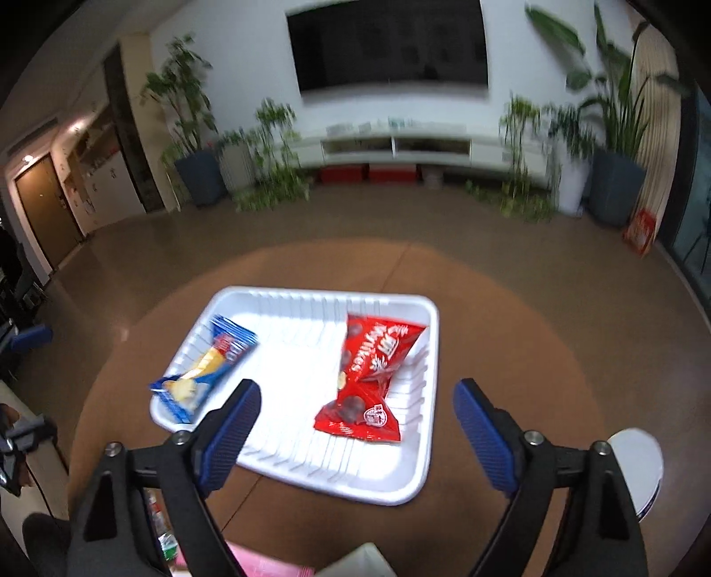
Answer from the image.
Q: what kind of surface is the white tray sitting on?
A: it's sitting on a round brown table.
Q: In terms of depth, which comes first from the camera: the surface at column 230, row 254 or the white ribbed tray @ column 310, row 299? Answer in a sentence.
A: The surface at column 230, row 254 and the white ribbed tray @ column 310, row 299 differ in depth, and the closer of them is the white ribbed tray @ column 310, row 299.
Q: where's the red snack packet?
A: in the white tray
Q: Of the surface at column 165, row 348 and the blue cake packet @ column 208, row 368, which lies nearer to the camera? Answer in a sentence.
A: In this photo, of the surface at column 165, row 348 and the blue cake packet @ column 208, row 368, the one closer to the camera is the blue cake packet @ column 208, row 368.
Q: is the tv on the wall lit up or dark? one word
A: dark
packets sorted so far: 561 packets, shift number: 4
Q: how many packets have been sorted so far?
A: 561 packets have been sorted so far.
